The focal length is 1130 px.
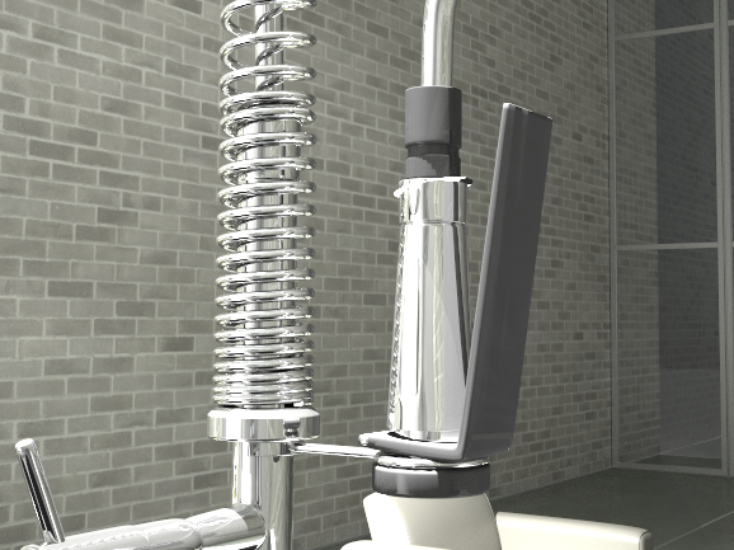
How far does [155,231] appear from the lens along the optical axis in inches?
222

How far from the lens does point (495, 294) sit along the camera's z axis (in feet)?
1.05

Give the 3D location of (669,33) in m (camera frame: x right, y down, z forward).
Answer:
(2.77, -2.21, 10.08)

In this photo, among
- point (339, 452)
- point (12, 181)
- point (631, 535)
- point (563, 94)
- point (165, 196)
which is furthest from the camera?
point (563, 94)

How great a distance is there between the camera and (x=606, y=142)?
1035 centimetres

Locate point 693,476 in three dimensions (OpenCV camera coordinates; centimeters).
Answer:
(283, 174, 968)

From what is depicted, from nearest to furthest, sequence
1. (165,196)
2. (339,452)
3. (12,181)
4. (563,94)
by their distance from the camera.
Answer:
(339,452) < (12,181) < (165,196) < (563,94)

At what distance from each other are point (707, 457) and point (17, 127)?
6.95 meters

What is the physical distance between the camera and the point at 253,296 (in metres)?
0.36

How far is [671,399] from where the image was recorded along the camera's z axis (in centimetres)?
998

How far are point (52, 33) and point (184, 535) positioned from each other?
5107mm

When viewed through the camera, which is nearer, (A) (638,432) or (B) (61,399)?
(B) (61,399)

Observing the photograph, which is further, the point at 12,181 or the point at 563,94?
the point at 563,94

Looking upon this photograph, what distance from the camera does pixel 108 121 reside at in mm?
5385

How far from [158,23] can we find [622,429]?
6.28 meters

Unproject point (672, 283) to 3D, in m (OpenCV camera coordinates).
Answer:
(2.74, 0.08, 10.00)

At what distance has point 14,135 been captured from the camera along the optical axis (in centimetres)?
495

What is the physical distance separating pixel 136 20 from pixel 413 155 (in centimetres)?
546

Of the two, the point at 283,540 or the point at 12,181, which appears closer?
the point at 283,540

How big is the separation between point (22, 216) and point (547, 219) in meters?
5.25

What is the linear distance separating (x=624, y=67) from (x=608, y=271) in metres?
1.91

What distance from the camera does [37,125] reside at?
16.6ft

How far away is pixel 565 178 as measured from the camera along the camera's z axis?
959 cm
